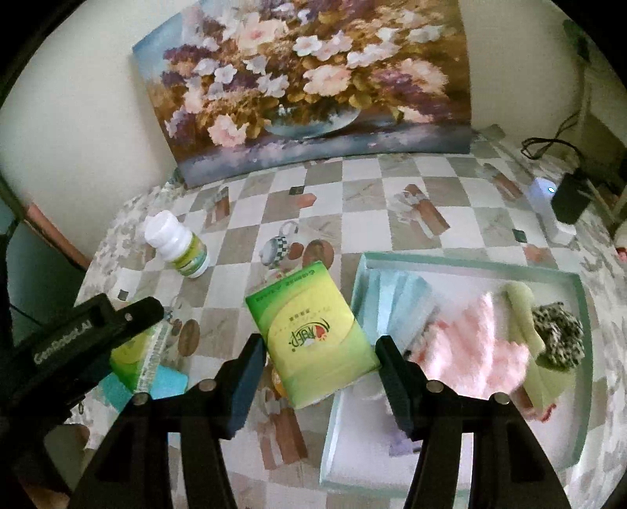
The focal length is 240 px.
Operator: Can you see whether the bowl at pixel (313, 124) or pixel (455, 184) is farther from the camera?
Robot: The bowl at pixel (313, 124) sits farther back.
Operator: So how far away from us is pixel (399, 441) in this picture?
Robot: Roughly 6.3 inches.
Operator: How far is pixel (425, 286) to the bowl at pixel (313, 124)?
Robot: Roughly 12.7 inches.
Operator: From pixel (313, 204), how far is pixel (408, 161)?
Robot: It's about 7.1 inches.
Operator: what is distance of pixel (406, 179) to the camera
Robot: Depth: 12.9 inches.
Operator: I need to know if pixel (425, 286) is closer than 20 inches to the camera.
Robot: Yes
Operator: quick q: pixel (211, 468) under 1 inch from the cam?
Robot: No
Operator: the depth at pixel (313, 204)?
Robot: Around 13.6 inches.
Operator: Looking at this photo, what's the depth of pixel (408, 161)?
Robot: I'd estimate 13.8 inches.
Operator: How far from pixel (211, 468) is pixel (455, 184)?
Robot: I get 15.7 inches.
